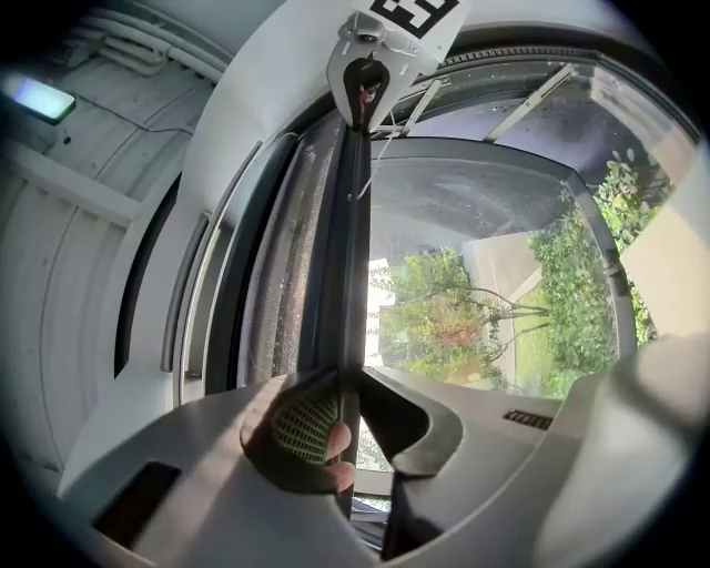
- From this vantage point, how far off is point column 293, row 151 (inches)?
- Around 12.3 in.
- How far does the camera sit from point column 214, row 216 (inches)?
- Around 11.0 in.
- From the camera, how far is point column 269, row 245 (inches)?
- Around 8.4 in.
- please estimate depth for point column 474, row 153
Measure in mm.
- Around 298 mm.
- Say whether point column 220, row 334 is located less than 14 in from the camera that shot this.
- Yes.
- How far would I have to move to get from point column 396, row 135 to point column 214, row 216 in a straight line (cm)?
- Around 44.6 cm.
